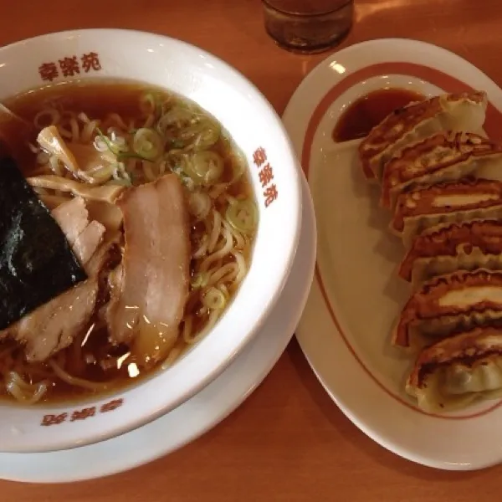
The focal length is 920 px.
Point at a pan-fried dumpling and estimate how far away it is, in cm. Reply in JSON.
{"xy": [421, 126], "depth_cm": 50.4}
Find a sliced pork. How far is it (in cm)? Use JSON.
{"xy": [151, 269], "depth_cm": 44.7}
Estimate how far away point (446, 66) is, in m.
0.536
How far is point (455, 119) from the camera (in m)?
0.505
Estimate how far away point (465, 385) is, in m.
0.438
